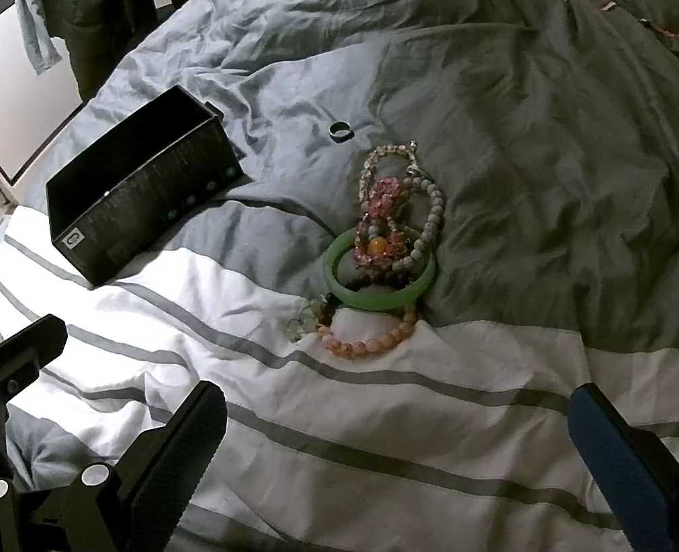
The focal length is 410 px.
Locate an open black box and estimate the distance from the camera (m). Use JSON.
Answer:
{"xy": [144, 197], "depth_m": 0.317}

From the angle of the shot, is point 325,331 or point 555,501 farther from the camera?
point 325,331

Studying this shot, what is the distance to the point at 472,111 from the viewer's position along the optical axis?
31.9 centimetres

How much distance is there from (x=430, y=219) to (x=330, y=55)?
0.830ft

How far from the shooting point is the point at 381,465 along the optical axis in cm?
19.2

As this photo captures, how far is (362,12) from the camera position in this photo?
404 millimetres

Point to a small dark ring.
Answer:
(340, 131)

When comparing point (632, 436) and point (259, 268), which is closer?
point (632, 436)

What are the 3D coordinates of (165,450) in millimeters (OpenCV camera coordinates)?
(-40, 38, 81)

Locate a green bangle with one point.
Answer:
[379,292]

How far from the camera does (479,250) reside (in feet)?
0.841

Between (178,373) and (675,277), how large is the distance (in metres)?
0.321

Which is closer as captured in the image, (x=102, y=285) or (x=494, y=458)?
(x=494, y=458)

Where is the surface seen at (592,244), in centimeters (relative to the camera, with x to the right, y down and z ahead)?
(16.5, -2.1, 23.6)

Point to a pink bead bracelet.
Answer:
(374, 344)

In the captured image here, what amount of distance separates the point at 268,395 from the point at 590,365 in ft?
0.597

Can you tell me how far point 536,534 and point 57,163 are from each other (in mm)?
648

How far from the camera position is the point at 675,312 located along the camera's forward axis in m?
0.192

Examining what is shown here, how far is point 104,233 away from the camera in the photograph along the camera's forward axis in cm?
30.9

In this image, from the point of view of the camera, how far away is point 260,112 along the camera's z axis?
398 mm

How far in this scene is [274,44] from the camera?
1.402 ft
